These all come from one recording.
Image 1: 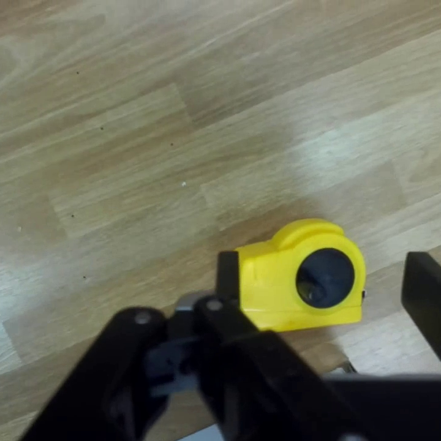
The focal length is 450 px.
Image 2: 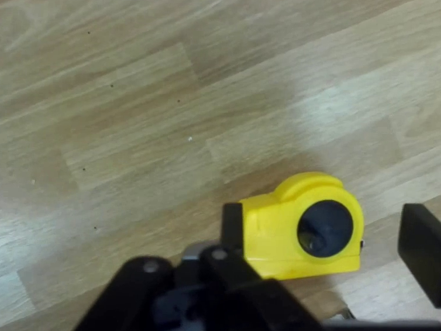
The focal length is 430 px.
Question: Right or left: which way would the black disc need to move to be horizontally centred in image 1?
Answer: left

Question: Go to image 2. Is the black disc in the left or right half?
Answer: right

